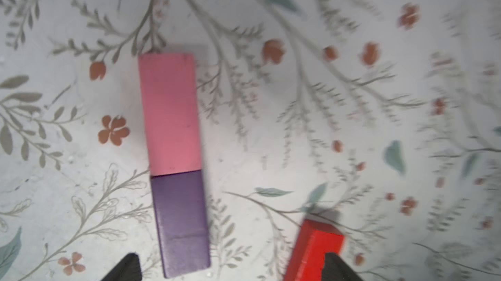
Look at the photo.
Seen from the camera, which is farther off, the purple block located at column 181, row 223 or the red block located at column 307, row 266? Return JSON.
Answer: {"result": "red block"}
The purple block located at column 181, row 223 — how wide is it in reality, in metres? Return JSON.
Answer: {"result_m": 0.029}
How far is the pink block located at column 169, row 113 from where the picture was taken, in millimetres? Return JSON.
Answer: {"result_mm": 121}
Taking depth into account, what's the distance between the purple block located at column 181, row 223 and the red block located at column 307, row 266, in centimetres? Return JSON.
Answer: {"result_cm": 9.5}
